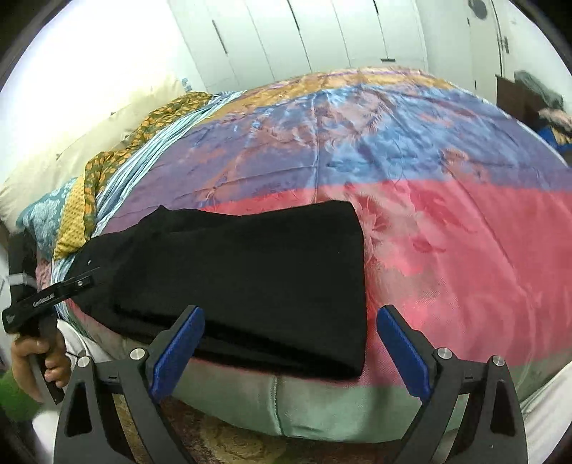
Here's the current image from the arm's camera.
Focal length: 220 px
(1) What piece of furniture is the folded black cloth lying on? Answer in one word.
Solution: Bed
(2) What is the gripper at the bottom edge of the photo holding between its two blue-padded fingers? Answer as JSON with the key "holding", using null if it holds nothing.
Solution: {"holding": null}
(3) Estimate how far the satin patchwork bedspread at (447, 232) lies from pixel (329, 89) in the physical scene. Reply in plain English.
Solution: Roughly 31.2 in in a straight line.
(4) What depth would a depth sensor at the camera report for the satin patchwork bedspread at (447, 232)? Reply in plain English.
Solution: Looks like 6.8 in.
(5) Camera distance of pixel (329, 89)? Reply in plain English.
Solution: Roughly 27.3 in from the viewpoint.
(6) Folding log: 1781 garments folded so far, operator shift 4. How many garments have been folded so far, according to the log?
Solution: So far, 1781 garments have been folded.
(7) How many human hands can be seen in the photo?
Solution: There is one human hand in the photo.
